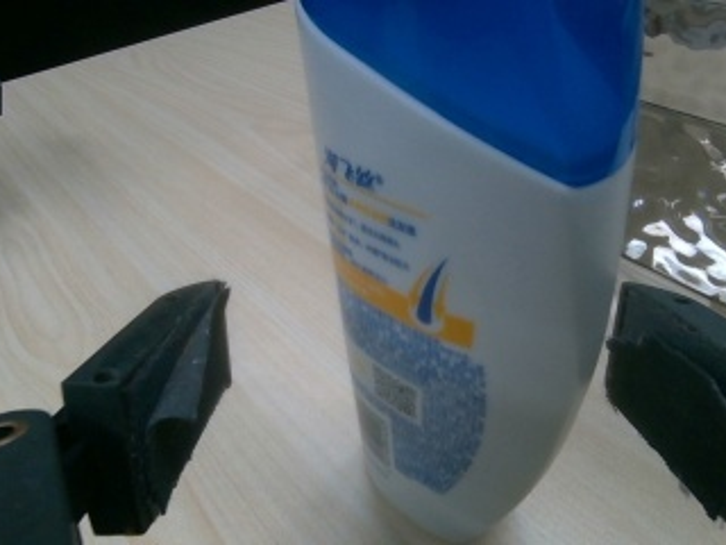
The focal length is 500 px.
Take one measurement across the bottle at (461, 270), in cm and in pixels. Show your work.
Physical span ≈ 5.1 cm
Opposite edges: (336, 270), (615, 270)
Span in the image = 615 − 336 = 279 px
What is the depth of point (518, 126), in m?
0.062
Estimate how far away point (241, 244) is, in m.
0.269
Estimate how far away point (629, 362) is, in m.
0.089
